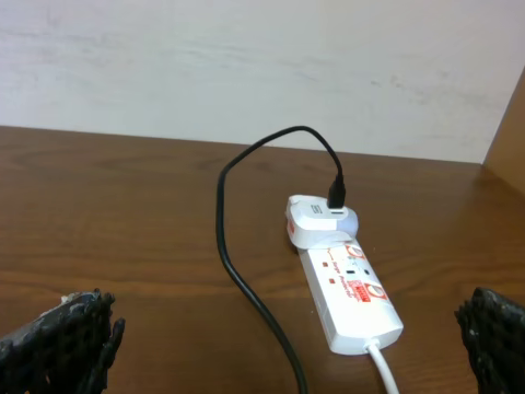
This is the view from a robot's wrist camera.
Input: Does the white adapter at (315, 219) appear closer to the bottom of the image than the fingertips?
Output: No.
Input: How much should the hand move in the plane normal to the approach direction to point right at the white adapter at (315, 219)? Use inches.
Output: It's 1.3 in right and 3.8 in down.
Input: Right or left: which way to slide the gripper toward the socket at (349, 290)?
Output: Right, judging by the image.
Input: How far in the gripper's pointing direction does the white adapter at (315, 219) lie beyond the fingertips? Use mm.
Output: About 240 mm along the axis.
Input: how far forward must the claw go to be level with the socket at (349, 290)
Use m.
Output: 0.178 m ahead.
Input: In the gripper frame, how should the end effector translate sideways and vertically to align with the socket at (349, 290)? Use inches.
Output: Move 2.4 in right and 5.3 in down.
